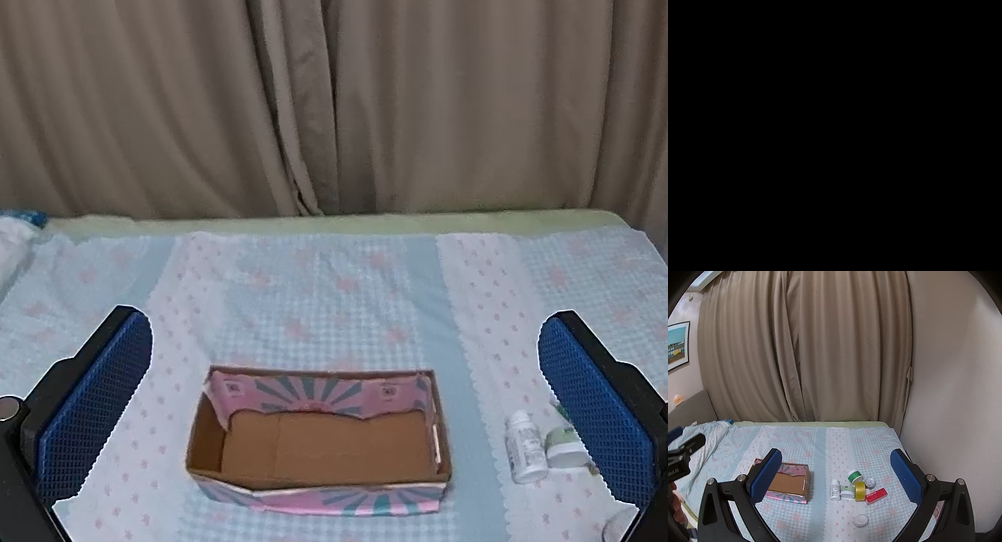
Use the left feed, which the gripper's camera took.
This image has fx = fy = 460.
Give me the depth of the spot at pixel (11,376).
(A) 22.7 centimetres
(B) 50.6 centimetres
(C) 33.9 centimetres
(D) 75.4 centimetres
(D)

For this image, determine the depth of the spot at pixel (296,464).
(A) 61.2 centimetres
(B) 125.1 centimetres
(A)

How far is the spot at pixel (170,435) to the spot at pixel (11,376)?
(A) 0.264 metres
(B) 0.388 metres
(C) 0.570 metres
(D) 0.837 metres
(B)

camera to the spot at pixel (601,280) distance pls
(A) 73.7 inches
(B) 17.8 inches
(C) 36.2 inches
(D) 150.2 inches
(C)

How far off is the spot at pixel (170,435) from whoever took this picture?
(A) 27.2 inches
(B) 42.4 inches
(A)

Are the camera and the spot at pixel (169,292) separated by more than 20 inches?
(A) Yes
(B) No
(A)

